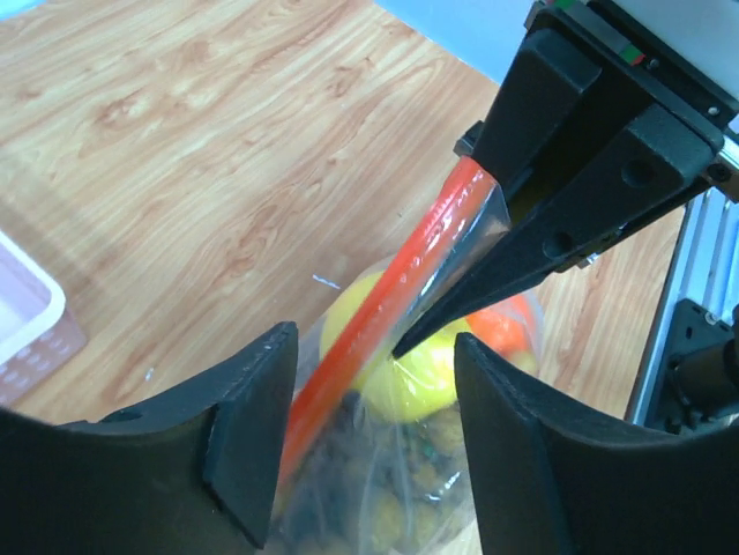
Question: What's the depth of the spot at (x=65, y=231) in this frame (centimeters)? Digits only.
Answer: 36.1

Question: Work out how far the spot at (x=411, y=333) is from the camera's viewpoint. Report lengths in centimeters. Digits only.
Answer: 17.8

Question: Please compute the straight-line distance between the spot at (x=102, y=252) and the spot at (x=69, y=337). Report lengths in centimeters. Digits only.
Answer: 8.8

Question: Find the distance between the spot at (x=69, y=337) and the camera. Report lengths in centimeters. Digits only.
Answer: 30.0

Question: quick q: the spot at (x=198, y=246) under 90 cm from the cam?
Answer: Yes

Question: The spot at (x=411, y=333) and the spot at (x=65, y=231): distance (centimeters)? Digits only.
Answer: 32.9

